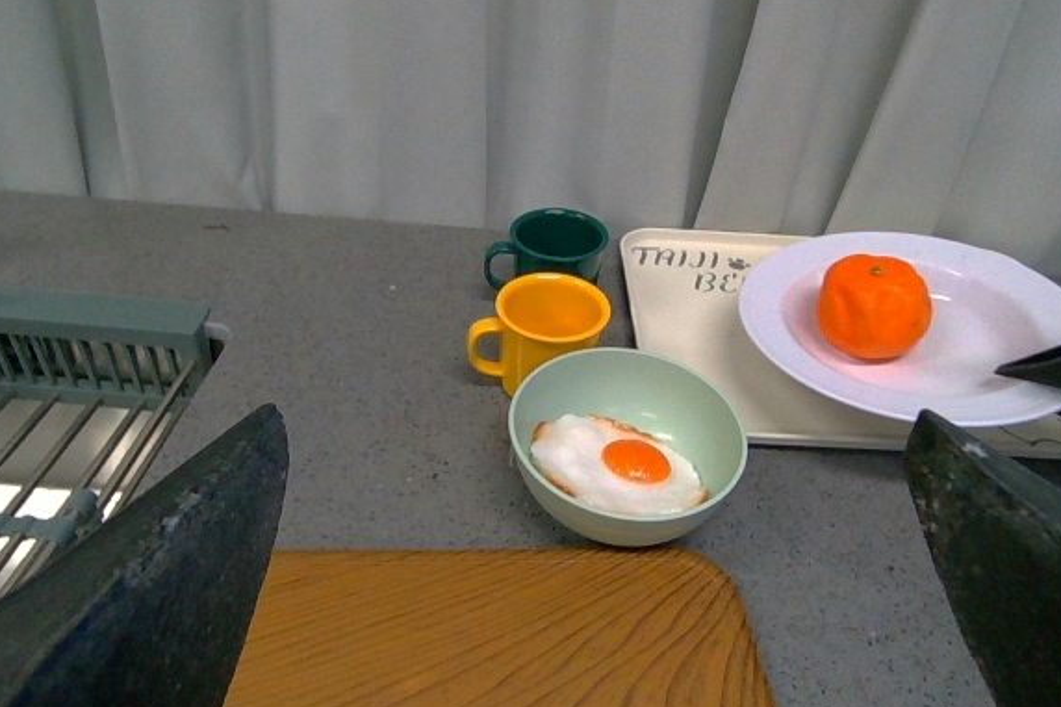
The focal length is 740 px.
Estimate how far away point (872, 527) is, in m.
0.44
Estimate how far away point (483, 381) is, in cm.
53.1
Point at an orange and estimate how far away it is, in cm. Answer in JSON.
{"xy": [872, 305], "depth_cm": 50.7}
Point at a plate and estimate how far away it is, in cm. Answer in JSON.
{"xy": [987, 316], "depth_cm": 55.1}
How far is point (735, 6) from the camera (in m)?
0.60
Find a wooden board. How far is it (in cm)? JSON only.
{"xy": [485, 639], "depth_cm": 35.2}
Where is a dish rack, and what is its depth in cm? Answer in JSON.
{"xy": [62, 398], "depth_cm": 58.5}
